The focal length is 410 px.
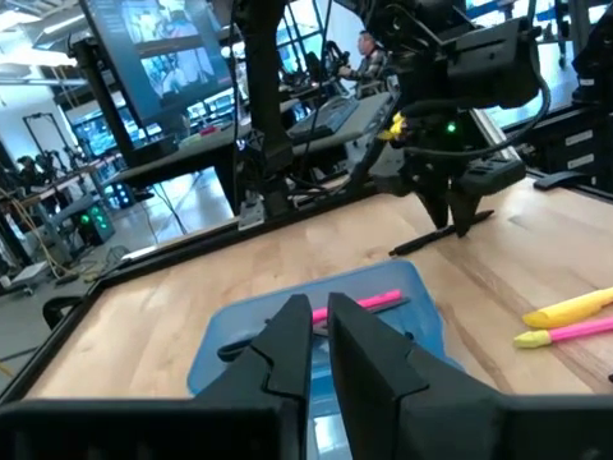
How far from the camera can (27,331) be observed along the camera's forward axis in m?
2.943

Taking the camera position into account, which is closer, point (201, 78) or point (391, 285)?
point (391, 285)

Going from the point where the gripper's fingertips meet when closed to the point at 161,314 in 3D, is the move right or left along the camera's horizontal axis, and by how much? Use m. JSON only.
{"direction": "left", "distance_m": 0.209}

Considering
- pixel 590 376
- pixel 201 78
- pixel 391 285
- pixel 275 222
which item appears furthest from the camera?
pixel 201 78

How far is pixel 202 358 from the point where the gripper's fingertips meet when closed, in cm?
31.0

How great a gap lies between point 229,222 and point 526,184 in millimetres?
518

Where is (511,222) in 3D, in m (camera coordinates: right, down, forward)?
(0.241, -0.008, 0.507)

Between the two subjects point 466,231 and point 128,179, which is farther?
point 128,179

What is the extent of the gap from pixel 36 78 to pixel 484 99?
18.174ft

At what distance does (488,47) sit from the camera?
15.64 inches

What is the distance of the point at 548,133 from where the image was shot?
2.396 ft

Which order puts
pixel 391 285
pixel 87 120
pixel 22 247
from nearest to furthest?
pixel 391 285, pixel 22 247, pixel 87 120

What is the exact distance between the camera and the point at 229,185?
46.04 inches

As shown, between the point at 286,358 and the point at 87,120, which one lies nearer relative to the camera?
the point at 286,358

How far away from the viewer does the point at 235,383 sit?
6.1cm

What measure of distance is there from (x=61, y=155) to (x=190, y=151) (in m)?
4.480

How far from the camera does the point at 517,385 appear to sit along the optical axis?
0.293m

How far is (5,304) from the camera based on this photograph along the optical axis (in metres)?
3.714

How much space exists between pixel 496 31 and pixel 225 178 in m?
0.872

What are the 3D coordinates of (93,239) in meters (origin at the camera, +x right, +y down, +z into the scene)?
(-2.327, 0.105, 4.345)

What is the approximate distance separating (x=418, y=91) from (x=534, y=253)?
20.3cm

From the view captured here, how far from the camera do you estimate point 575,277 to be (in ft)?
1.246

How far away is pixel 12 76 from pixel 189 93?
4573mm

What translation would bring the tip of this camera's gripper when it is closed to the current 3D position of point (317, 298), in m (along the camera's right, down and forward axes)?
(0.009, 0.052, 0.330)

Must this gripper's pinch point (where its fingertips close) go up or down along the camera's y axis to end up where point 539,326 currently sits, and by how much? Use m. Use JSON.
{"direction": "down", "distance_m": 0.055}

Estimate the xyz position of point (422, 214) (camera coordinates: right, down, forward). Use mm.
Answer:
(167, -23, 616)

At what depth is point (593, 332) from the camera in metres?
0.314
